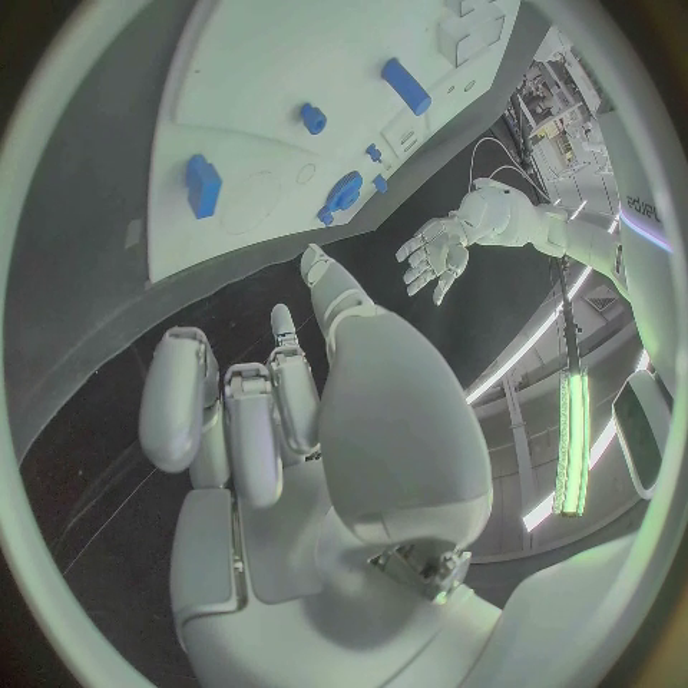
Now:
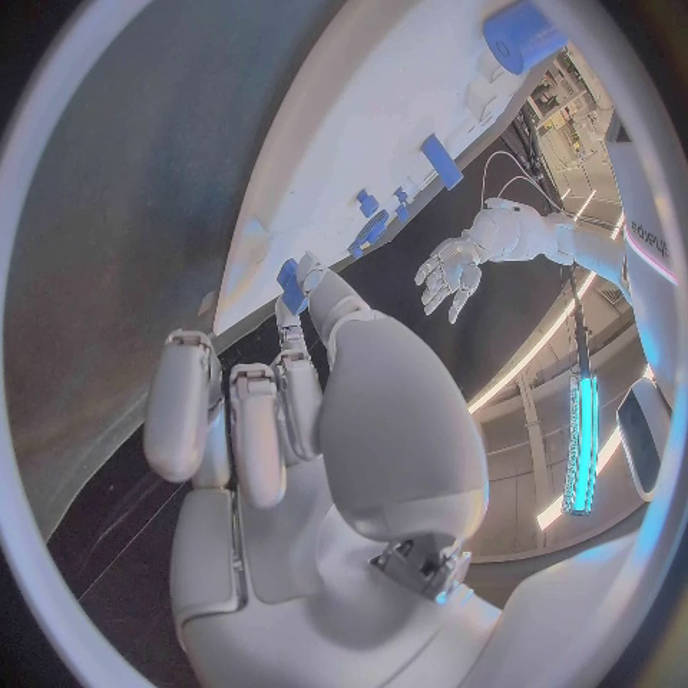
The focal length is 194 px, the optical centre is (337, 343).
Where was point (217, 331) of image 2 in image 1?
[153, 278]
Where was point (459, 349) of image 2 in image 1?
[444, 344]
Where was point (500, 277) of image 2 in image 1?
[488, 270]
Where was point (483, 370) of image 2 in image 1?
[469, 367]
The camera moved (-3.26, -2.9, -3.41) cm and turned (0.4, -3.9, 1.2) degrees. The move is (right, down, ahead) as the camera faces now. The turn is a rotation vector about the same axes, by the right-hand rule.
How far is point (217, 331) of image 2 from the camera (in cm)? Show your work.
Same point in image 1: (153, 278)
Lens distortion: too large to triangulate
Estimated depth ≈ 15.7 cm
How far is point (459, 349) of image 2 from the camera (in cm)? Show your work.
Same point in image 1: (444, 344)
Lens distortion: too large to triangulate
Estimated depth ≈ 108.5 cm
